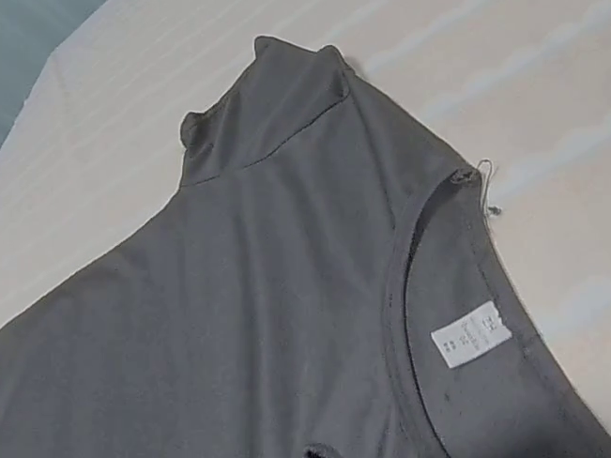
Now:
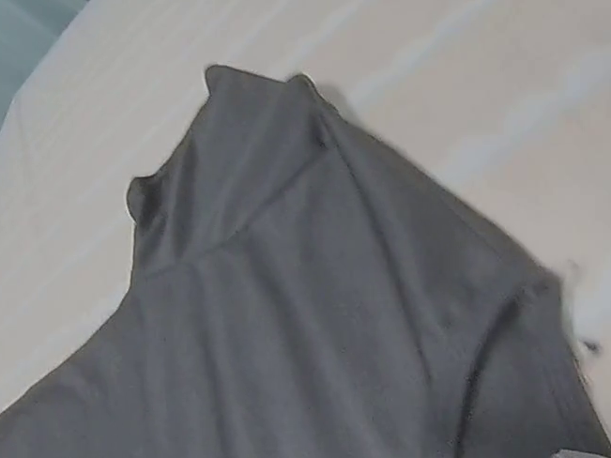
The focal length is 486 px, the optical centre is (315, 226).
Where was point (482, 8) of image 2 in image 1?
[464, 15]
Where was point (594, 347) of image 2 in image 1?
[496, 211]
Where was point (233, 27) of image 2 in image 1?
[280, 9]
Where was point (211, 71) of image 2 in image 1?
[260, 41]
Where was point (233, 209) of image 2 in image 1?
[270, 136]
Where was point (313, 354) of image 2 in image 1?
[320, 223]
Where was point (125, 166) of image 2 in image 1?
[174, 109]
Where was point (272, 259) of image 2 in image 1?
[297, 167]
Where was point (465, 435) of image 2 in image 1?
[413, 261]
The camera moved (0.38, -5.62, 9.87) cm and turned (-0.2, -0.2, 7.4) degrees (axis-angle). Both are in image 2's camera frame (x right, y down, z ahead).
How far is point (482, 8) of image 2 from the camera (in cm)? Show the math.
In image 1: (464, 15)
Lens distortion: too large to triangulate
Depth by eye ≈ 22.3 cm
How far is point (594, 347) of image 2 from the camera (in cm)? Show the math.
In image 1: (496, 211)
Lens distortion: too large to triangulate
Depth by eye ≈ 13.6 cm
